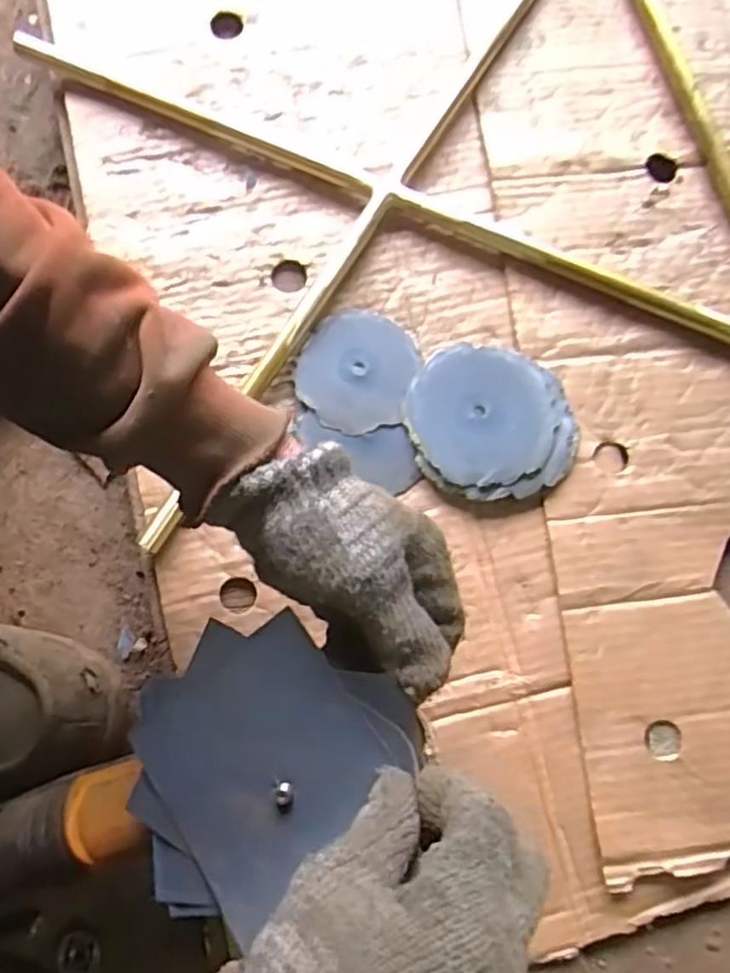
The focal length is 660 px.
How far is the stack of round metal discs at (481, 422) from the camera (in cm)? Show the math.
Edge pixels: (405, 422), (575, 422)
Physical span ≈ 12.0 cm
Apparent span = 575 − 405 = 170 px
Distance from the camera = focal length × physical span ÷ apparent span = 660 × 12.0 ÷ 170 = 46.6 cm
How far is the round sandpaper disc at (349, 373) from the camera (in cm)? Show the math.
Edge pixels: (295, 367), (420, 367)
Physical span ≈ 8.9 cm
Apparent span = 420 − 295 = 125 px
Distance from the camera = focal length × physical span ÷ apparent span = 660 × 8.9 ÷ 125 = 47.0 cm
